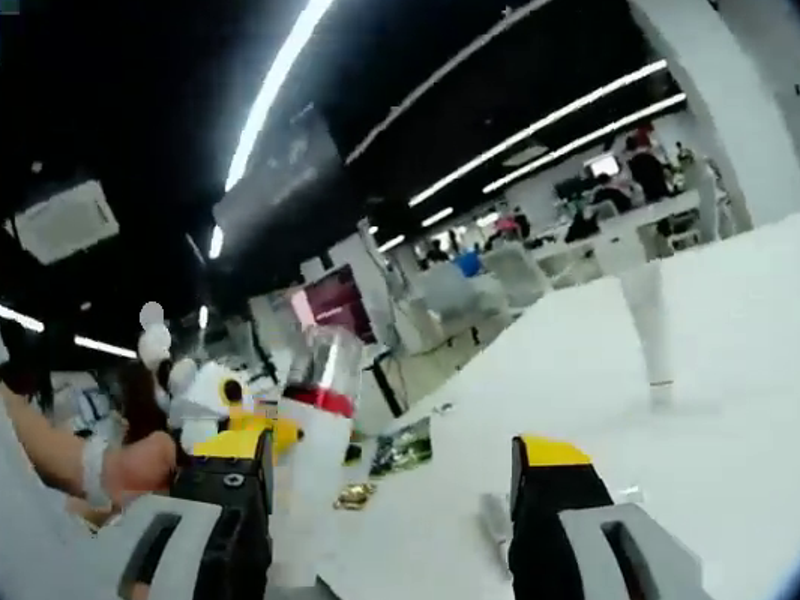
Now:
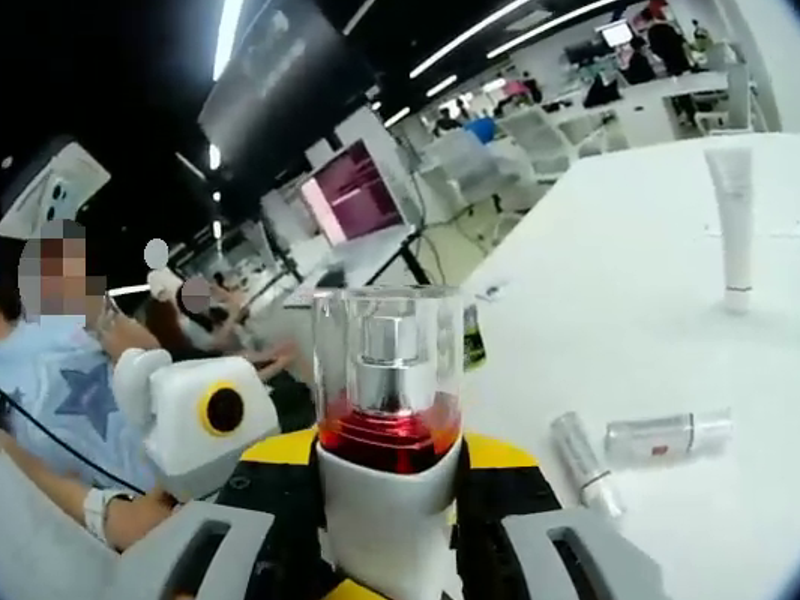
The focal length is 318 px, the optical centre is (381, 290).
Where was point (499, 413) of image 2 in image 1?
[433, 497]
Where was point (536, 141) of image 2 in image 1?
[514, 276]
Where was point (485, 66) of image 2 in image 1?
[480, 201]
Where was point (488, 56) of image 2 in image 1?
[484, 190]
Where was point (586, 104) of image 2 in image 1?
[567, 238]
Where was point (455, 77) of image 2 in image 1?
[451, 209]
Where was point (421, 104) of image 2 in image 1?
[415, 233]
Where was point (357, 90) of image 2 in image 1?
[352, 218]
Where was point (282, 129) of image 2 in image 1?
[284, 240]
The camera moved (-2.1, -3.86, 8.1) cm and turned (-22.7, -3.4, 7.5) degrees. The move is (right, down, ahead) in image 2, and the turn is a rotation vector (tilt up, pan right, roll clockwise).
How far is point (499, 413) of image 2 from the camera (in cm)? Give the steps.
Match in image 1: (433, 497)
Lens distortion: too large to triangulate
Depth by eye ≈ 32.9 cm
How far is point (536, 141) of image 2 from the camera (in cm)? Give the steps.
Match in image 1: (514, 276)
Lens distortion: too large to triangulate
Depth by eye ≈ 164.1 cm
